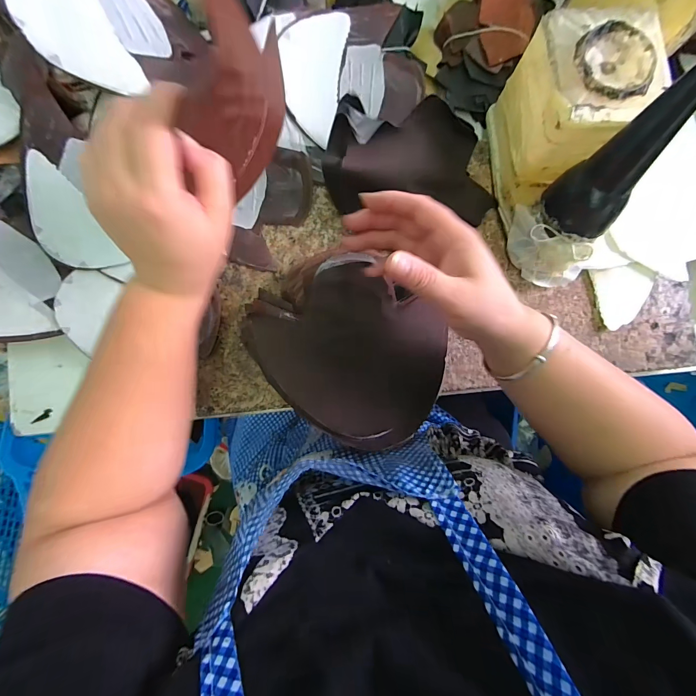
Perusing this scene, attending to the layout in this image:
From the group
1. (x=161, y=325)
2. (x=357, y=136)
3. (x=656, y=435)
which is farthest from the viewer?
(x=357, y=136)

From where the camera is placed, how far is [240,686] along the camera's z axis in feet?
0.568

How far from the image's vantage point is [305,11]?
14.78 inches

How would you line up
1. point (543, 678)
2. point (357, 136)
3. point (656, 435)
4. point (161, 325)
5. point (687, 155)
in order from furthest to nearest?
point (687, 155) → point (357, 136) → point (656, 435) → point (161, 325) → point (543, 678)

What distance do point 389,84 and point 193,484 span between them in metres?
1.080

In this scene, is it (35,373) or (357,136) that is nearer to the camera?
(357,136)

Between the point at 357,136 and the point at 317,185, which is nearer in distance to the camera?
the point at 357,136

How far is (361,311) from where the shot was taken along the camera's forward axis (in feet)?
1.063

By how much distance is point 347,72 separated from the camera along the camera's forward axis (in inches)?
15.65

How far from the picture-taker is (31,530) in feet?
0.770

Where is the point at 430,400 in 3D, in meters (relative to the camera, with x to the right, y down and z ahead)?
(0.082, 0.052, 0.335)

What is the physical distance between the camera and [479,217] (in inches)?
15.16

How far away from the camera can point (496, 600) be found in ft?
0.609

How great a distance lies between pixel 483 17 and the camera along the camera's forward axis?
40.2 cm

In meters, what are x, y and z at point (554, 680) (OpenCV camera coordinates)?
(0.092, 0.148, 0.151)

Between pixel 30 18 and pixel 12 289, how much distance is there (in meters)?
0.258

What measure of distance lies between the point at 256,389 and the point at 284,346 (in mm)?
91

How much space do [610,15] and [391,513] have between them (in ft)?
1.500

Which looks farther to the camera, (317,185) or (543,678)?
(317,185)

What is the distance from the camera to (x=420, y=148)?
0.346 meters

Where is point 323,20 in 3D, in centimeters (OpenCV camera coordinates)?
(-2.8, -36.6, 37.9)

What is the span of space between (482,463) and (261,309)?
24.7 centimetres

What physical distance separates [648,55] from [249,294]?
43.4cm
